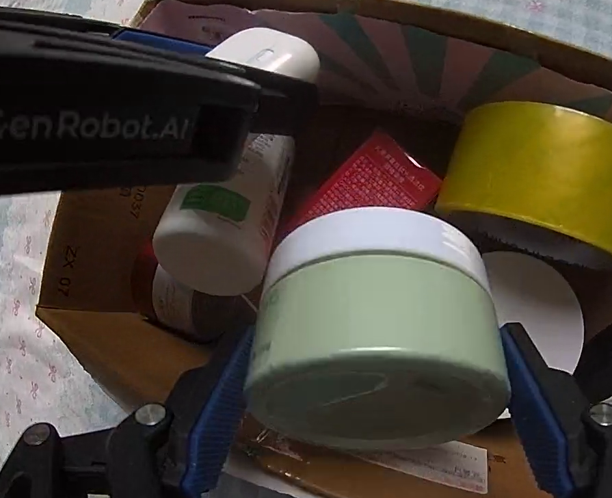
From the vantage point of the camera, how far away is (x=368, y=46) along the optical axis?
157 millimetres

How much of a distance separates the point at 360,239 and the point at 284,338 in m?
0.026

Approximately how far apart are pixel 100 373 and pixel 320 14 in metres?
0.170

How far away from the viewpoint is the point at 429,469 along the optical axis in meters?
0.135

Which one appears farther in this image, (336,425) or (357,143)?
(357,143)

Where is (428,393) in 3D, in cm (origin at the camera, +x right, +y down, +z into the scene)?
(2.6, 3.2, 8.6)

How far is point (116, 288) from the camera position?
21.1 cm

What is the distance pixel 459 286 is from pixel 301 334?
0.110 feet

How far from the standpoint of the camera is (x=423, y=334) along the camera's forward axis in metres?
0.075

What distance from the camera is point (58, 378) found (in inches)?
11.35

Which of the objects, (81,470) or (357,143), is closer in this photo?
(81,470)

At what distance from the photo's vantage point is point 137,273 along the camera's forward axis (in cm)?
20.7

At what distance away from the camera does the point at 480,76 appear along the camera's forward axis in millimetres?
143

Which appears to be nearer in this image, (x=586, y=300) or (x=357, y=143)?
(x=586, y=300)

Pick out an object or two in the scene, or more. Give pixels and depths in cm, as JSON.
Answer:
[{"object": "yellow tape roll", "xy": [551, 187], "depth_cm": 11.6}, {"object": "white bottle", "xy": [230, 228], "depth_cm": 15.6}, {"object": "white lid", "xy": [377, 234], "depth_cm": 8.6}, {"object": "white disc", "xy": [537, 310], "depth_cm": 14.1}, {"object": "red carton", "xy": [373, 180], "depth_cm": 18.1}]

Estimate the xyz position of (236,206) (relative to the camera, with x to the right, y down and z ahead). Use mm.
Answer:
(-27, -16, 160)

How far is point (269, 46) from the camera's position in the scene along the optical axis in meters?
0.134

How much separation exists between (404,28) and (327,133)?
0.095m
